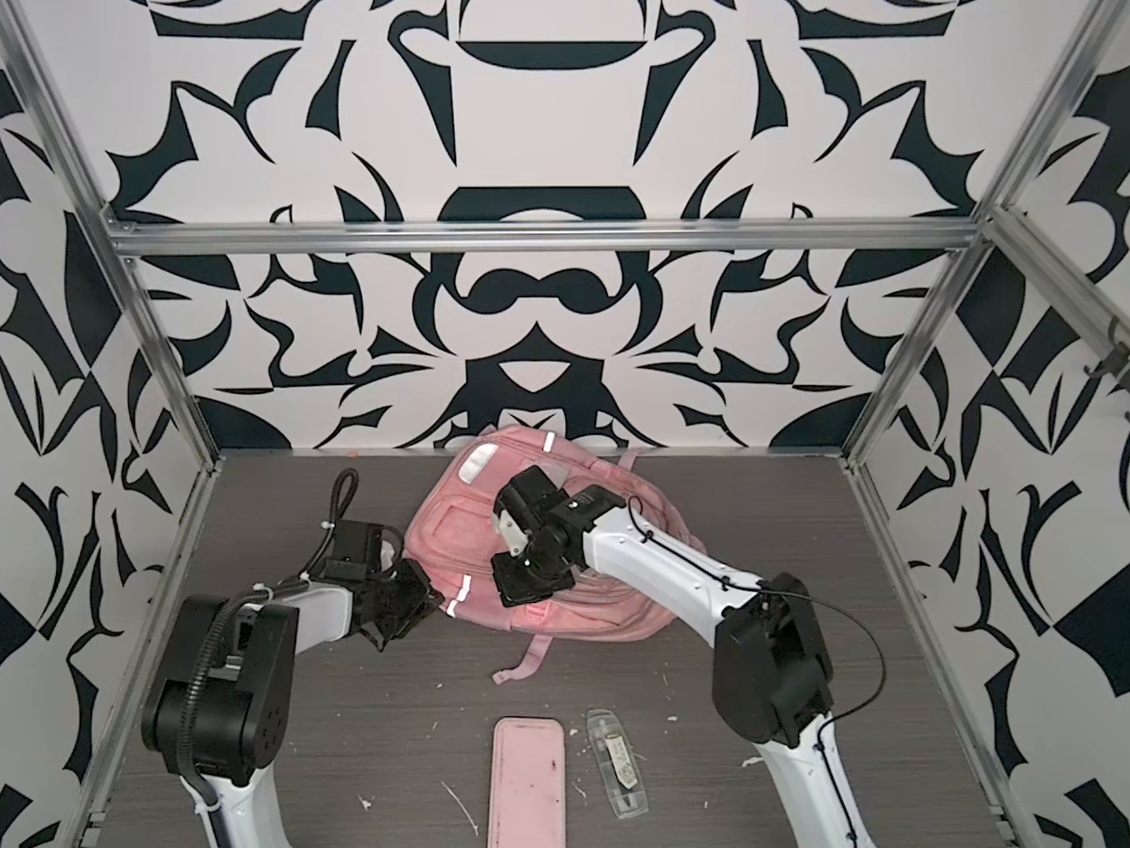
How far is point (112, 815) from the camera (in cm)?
84.9
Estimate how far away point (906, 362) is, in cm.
111.0
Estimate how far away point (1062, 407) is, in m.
0.83
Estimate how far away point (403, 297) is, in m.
1.04
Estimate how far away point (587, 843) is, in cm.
81.8
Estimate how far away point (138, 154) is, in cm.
87.9
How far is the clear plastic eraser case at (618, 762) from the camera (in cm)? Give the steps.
Opposite edges: (596, 706), (641, 817)
Physical size ≈ 14.5 cm
Size in the image = √((641 − 596)² + (817 − 706)²) = 120 px
Focal length ≈ 680 px
Distance from the camera = focal length × physical size ÷ size in the image = 680 × 14.5 ÷ 120 = 82.2 cm
